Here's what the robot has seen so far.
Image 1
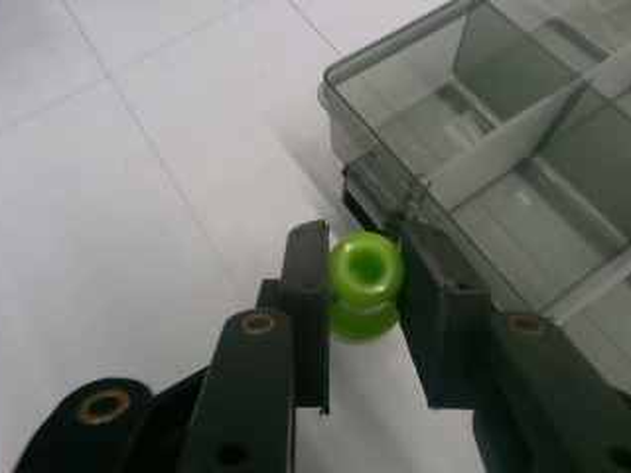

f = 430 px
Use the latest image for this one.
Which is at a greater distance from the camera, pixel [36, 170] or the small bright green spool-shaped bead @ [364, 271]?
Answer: pixel [36, 170]
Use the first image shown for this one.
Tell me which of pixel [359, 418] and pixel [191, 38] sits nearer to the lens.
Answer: pixel [359, 418]
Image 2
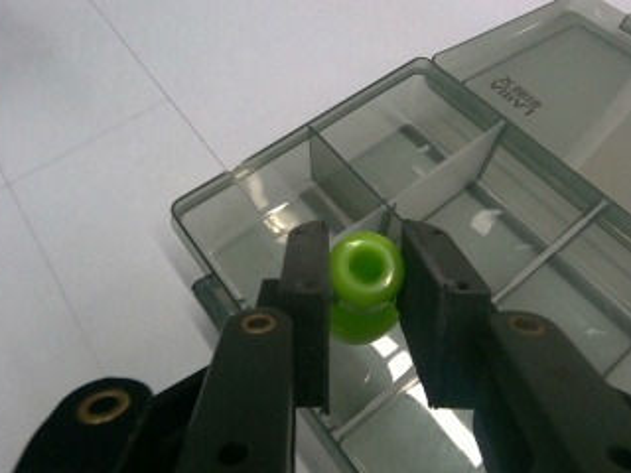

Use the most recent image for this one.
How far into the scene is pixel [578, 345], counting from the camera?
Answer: 16.9 cm
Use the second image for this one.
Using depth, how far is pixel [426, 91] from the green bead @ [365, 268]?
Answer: 14.3 cm
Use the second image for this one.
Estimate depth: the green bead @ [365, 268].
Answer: 9.3 cm
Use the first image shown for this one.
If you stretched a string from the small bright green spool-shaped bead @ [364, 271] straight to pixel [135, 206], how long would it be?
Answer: 11.5 cm
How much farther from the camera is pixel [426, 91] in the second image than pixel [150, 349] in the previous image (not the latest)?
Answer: 5.6 cm
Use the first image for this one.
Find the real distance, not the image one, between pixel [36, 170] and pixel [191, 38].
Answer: 9.2 cm
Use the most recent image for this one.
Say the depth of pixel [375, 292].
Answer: 8.8 cm
